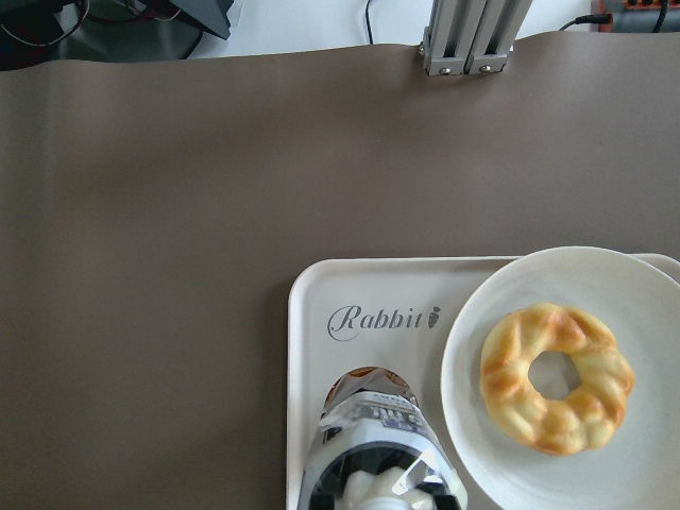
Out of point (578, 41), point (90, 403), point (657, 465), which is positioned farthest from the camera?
point (578, 41)

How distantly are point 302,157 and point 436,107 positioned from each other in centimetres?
12.1

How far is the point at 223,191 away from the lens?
414mm

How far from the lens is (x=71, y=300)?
405 mm

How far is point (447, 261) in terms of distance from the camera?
38.4 centimetres

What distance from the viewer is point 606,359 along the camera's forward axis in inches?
13.39

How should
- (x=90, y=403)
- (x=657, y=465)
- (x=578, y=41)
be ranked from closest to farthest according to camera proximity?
(x=657, y=465)
(x=90, y=403)
(x=578, y=41)

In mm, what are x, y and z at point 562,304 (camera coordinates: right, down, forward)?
(168, 39, 374)

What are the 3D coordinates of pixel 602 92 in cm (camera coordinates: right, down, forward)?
(21.8, -13.4, 40.9)

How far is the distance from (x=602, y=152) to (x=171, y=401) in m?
0.400

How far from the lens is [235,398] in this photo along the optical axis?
0.383 m

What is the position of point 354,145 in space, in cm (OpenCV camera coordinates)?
(1.1, -9.1, 41.4)

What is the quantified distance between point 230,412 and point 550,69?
386mm

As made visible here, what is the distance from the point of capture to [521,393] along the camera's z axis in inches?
13.40

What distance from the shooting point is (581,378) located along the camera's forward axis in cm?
35.3

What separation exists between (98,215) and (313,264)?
19.0cm

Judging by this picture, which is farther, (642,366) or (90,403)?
(90,403)

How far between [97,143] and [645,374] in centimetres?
48.0

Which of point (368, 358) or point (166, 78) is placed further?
point (166, 78)

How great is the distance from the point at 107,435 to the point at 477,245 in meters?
0.327

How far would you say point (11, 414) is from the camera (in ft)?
1.284

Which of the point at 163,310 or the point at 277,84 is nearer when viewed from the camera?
the point at 163,310

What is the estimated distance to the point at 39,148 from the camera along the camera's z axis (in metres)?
0.431
